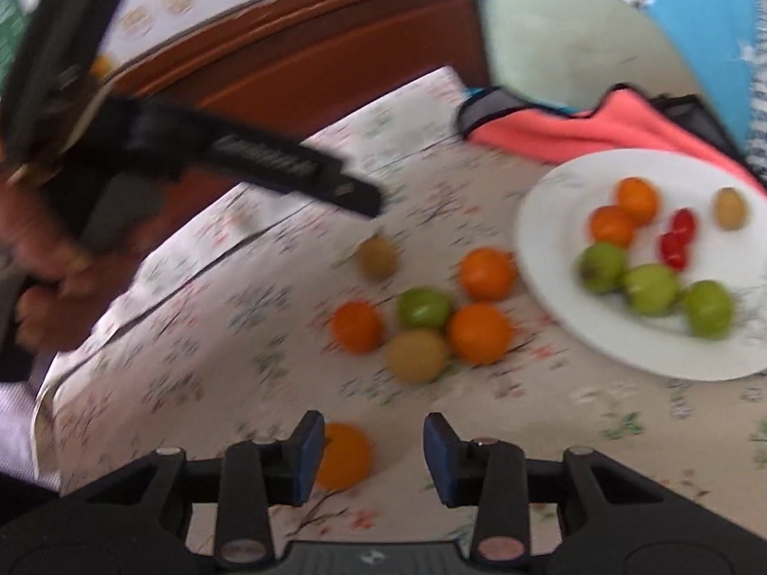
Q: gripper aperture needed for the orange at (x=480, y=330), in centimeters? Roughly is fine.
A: 3 cm
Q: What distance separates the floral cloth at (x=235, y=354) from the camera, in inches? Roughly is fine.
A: 11 in
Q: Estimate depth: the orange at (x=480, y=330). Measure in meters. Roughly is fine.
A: 0.21 m
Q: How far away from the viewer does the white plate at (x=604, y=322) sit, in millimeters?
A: 202 mm
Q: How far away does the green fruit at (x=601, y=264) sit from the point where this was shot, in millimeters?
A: 207 mm
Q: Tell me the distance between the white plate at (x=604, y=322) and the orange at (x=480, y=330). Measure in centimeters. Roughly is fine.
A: 7 cm
